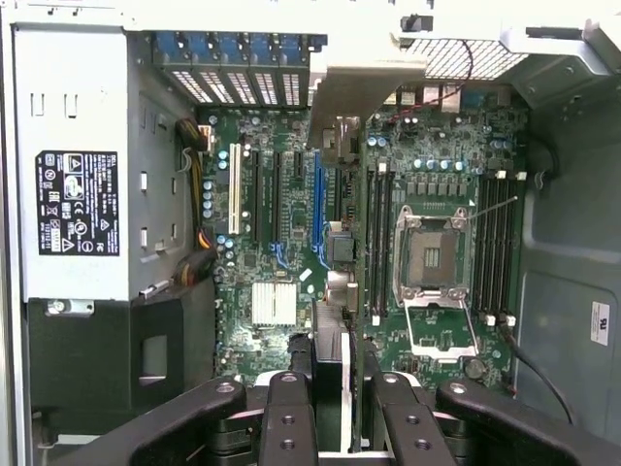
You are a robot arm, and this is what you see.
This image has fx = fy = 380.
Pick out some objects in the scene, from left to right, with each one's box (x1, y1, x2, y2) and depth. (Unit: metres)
- green motherboard: [200, 90, 528, 389]; 0.377 m
- silver heatsink: [252, 283, 297, 326]; 0.380 m
- metal CPU socket: [393, 206, 470, 307]; 0.383 m
- black cable: [501, 325, 577, 425]; 0.357 m
- black cable: [528, 132, 561, 181]; 0.338 m

